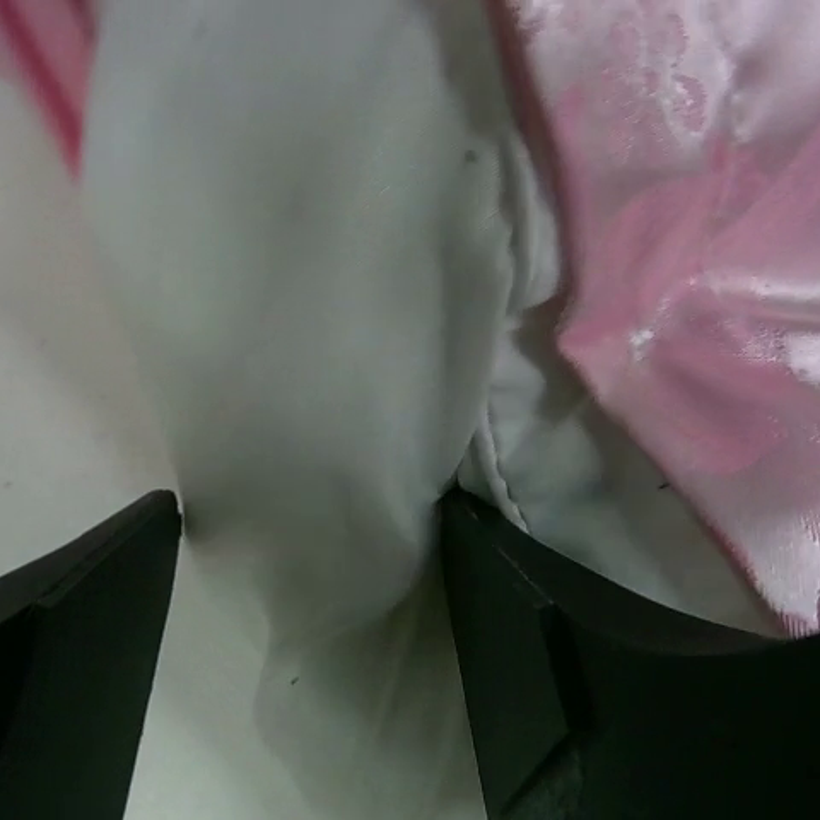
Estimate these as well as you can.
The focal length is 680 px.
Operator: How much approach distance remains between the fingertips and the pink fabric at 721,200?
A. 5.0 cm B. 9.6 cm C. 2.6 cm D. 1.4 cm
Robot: D
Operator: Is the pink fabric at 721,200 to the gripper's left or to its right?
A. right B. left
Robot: A
